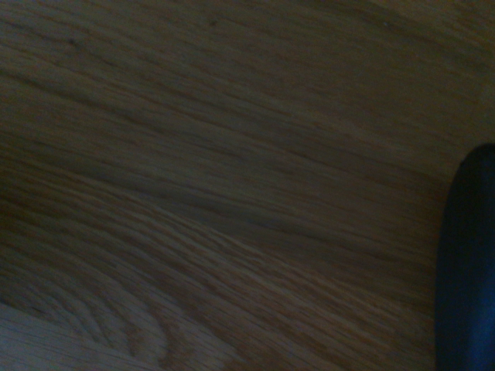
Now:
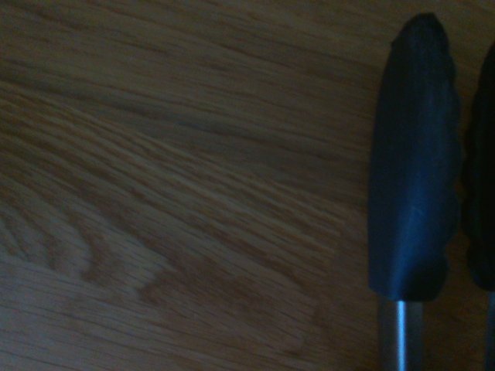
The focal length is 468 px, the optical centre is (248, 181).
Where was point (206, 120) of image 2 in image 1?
[274, 220]
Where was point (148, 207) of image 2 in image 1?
[219, 299]
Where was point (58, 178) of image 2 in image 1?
[139, 270]
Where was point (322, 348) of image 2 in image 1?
out of view
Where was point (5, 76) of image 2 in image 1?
[95, 174]
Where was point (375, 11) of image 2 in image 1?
[428, 124]
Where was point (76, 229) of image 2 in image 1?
[155, 319]
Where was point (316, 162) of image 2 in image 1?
[373, 262]
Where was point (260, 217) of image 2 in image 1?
[321, 312]
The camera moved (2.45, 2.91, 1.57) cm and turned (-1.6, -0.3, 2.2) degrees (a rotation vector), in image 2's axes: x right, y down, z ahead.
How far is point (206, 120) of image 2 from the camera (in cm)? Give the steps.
Same point in image 1: (274, 220)
Lens distortion: small
Corrected for the turn = (274, 220) rotated by (1.6, 0.3, -2.2) degrees = (278, 206)
Disparity in y = 206 - 120 = 86 px
Pixels from centre = 206 - 181 = 25 px
Depth = (focal length * move down - pixels from centre * move ahead) / disparity = (468 * 2.91 - 25 * 1.57) / 86 = (1361.88 - 39.25) / 86 = 1322.63 / 86 = 15.4 cm
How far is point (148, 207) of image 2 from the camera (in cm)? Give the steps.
Same point in image 1: (219, 299)
Lens distortion: small
Corrected for the turn = (219, 299) rotated by (1.6, 0.3, -2.2) degrees = (226, 286)
Disparity in y = 286 - 207 = 79 px
Pixels from centre = 286 - 181 = 105 px
Depth = (focal length * move down - pixels from centre * move ahead) / disparity = (468 * 2.91 - 105 * 1.57) / 79 = (1361.88 - 164.85) / 79 = 1197.03 / 79 = 15.2 cm
